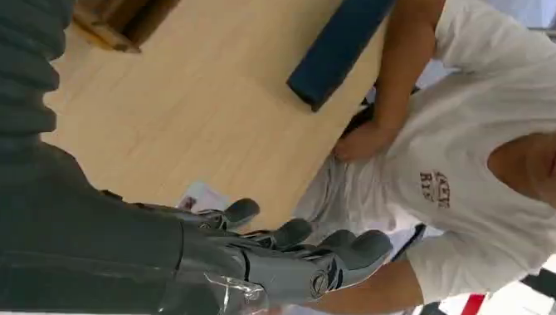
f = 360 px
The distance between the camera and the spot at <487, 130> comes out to 0.65 m.
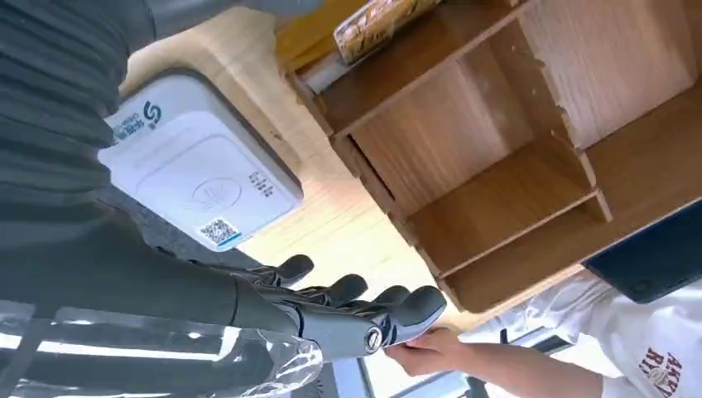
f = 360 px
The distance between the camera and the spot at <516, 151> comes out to 0.23 m.
